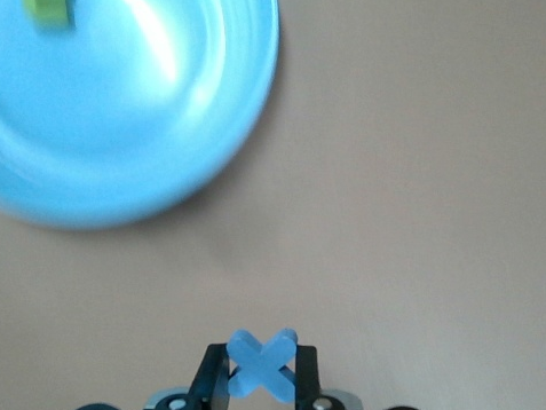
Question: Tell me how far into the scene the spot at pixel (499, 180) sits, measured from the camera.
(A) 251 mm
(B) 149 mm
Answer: A

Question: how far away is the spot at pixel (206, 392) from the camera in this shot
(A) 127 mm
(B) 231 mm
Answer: A

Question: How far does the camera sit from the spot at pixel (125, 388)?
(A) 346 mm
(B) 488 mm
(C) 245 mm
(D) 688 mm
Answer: C

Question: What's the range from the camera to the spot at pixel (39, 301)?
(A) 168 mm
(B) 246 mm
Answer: B

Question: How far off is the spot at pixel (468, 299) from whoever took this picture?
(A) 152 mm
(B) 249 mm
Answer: B

